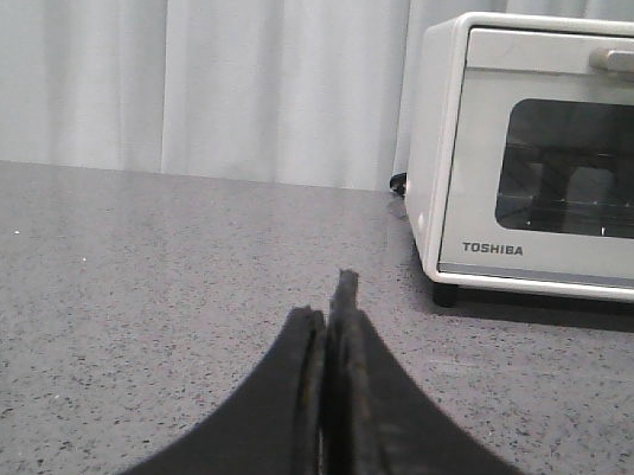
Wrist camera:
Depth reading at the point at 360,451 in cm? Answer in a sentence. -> That's 7.3 centimeters.
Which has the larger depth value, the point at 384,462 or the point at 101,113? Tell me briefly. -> The point at 101,113, I'd say.
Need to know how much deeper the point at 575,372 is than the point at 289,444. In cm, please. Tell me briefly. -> by 28.5 centimeters
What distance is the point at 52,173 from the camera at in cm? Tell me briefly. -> Looks like 77.6 centimeters.
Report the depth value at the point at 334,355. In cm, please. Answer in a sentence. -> It's 11.1 centimeters away.
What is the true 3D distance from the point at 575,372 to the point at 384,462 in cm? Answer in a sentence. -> I get 32.9 centimeters.
